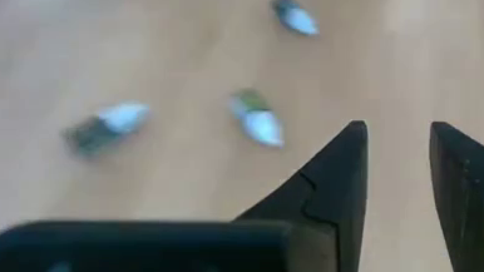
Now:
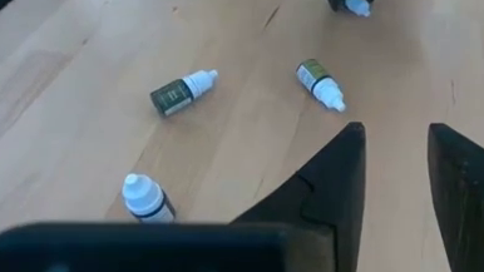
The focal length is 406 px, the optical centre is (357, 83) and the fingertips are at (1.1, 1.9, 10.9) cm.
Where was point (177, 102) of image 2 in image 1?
[98, 140]
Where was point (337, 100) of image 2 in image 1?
[272, 137]
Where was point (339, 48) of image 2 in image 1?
[281, 71]
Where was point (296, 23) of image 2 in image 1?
[239, 42]
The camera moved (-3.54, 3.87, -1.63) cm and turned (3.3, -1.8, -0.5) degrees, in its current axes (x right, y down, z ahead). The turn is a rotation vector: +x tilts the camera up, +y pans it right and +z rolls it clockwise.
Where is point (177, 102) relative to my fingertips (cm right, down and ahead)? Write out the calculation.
Match in image 1: (98, 140)
Lens distortion: small
Without the rotation = (98, 140) rotated by (-3.3, 1.8, 0.5) degrees = (113, 161)
Disparity in x = 113 - 177 = -64 px
Pixels from centre = 113 - 357 = -244 px
Depth = (focal length * move right - pixels from centre * move ahead) / disparity = (406 * (-3.54) - (-244) * (-1.63)) / (-64) = (-1437.24 - 397.72) / (-64) = -1834.96 / (-64) = 28.7 cm
Right of the camera = (x - centre x) * depth / focal length = (177 - 357) * 28.7 / 406 = -12.7 cm
Down from the camera = (y - centre y) * depth / focal length = (102 - 83) * 28.7 / 406 = 1.3 cm
From the fingertips = (right, down, depth) - fingertips = (-12.7, 1.3, 28.7) - (1.1, 1.9, 10.9) = (-13.8, -0.6, 17.8) cm
Between the fingers? no
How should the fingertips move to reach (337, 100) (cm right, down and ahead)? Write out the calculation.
Match in image 1: (272, 137)
Lens distortion: small
Without the rotation = (272, 137) rotated by (-3.3, 1.8, 0.5) degrees = (284, 160)
Disparity in y = 160 - 100 = 60 px
Pixels from centre = 160 - 83 = 77 px
Depth = (focal length * move down - pixels from centre * move ahead) / disparity = (406 * 3.87 - 77 * (-1.63)) / 60 = (1571.22 - (-125.51)) / 60 = 1696.73 / 60 = 28.3 cm
Right of the camera = (x - centre x) * depth / focal length = (337 - 357) * 28.3 / 406 = -1.4 cm
Down from the camera = (y - centre y) * depth / focal length = (100 - 83) * 28.3 / 406 = 1.2 cm
From the fingertips = (right, down, depth) - fingertips = (-1.4, 1.2, 28.3) - (1.1, 1.9, 10.9) = (-2.5, -0.7, 17.4) cm
Between the fingers? no
